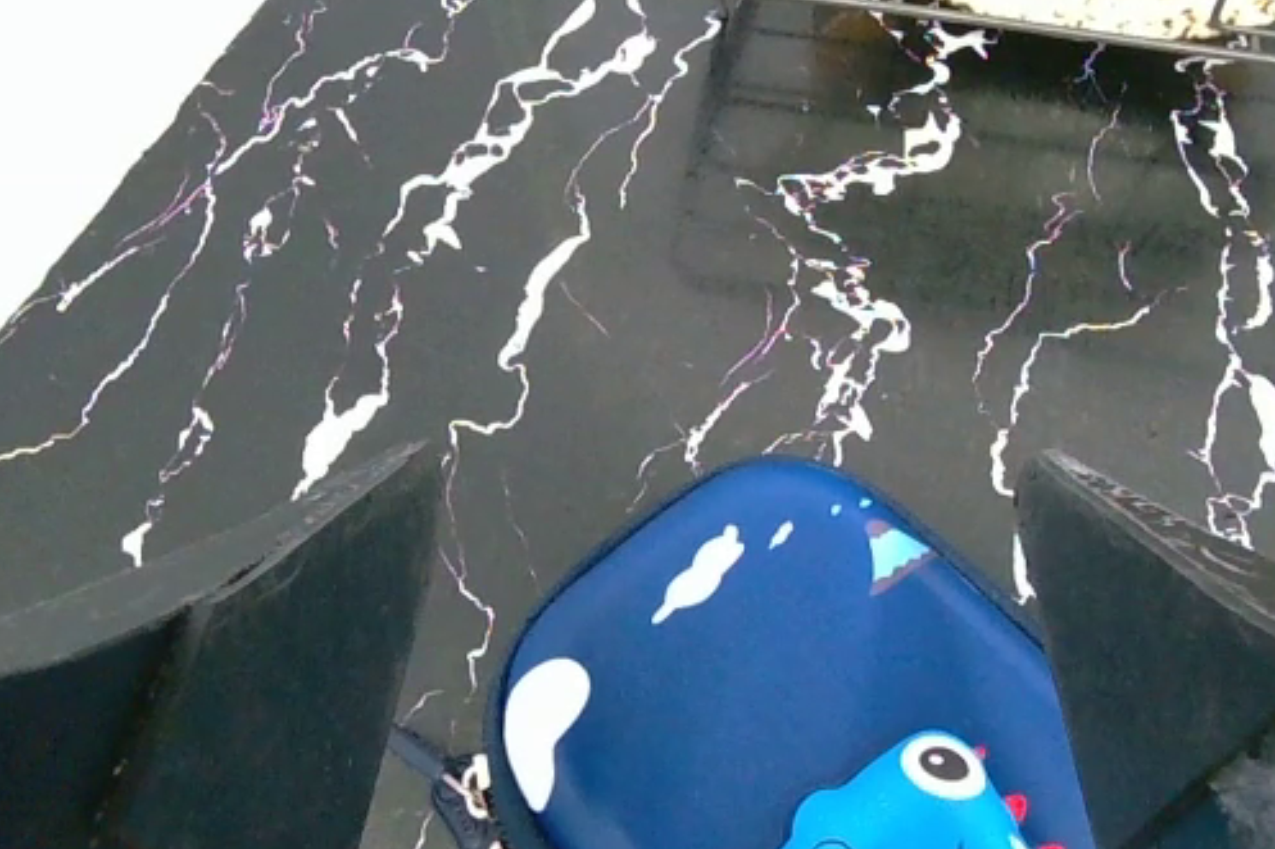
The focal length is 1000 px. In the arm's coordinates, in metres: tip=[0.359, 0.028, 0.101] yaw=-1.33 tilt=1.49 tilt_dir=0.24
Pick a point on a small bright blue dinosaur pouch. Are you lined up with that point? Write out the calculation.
Small bright blue dinosaur pouch: pixel (776, 737)
Going straight down, the gripper lands at: (734, 603)
Gap right in the picture: about 0.007 m
Gap up in the picture: about -0.024 m
Picture right, in the arm's axes = (cos(yaw), sin(yaw)) = (cos(-1.33), sin(-1.33)) = (0.238, -0.971)
Picture up, in the arm's axes = (-sin(yaw), cos(yaw)) = (0.971, 0.238)
Move = gap right * picture right + gap up * picture up = 0.007 * (0.238, -0.971) + (-0.024) * (0.971, 0.238) = (-0.022, -0.013) m
Target = tip + move = (0.359, 0.028) + (-0.022, -0.013) = (0.337, 0.015) m
Length of the move = sqrt((-0.022)^2 + (-0.013)^2) = 0.026 m
Lined up (within 0.02 m)? 0.026 >= 0.02, so no
